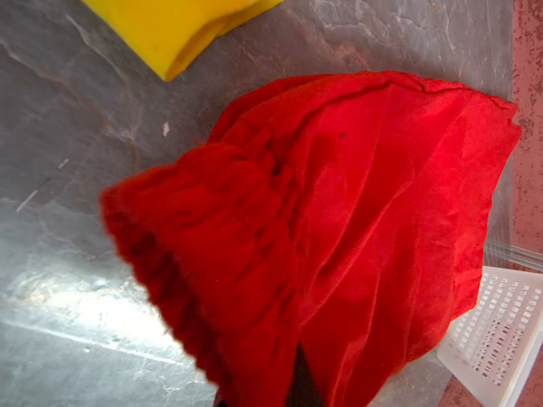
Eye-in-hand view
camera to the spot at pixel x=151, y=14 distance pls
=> 73 mm.
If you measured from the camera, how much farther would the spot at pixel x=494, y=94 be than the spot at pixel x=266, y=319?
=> 248 mm.
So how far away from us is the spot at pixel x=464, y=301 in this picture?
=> 362 mm.
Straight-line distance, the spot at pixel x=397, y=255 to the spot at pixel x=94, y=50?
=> 266 mm.
